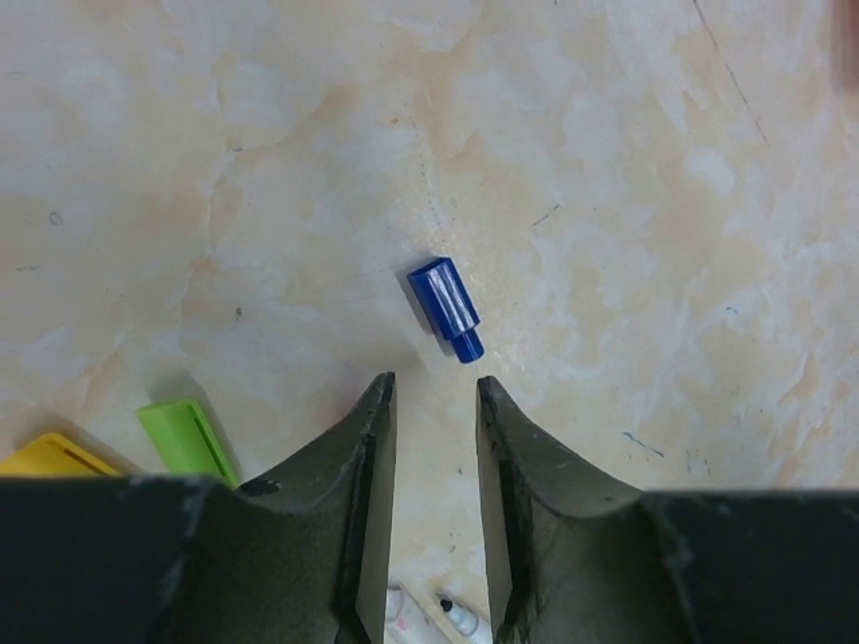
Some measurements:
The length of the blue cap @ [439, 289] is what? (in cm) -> 3.4
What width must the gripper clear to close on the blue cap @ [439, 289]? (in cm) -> 1.3
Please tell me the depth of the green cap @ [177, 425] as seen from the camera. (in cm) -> 14.3
